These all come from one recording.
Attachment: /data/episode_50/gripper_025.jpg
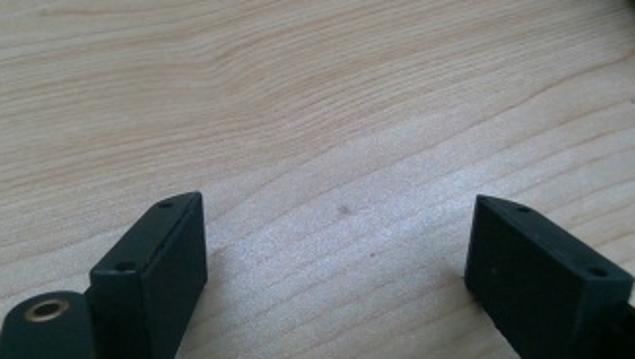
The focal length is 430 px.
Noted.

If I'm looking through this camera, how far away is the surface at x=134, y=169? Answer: Approximately 125 mm
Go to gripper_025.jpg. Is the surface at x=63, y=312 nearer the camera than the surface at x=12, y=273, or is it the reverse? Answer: The surface at x=63, y=312
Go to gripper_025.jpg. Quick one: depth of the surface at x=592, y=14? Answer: Approximately 168 mm
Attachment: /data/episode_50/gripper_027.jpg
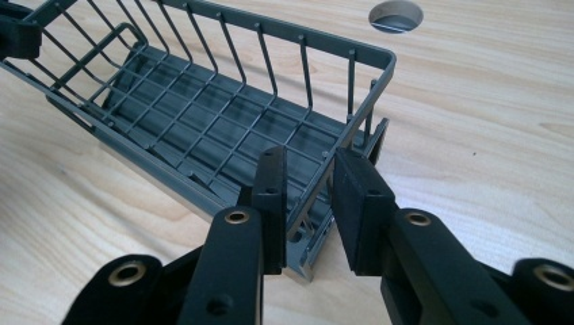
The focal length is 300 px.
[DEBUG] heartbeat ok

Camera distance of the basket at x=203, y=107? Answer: Approximately 244 mm
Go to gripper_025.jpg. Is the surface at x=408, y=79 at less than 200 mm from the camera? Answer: Yes
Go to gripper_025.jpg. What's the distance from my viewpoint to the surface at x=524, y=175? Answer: Approximately 130 mm
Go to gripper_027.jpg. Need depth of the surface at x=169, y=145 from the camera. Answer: Approximately 237 mm
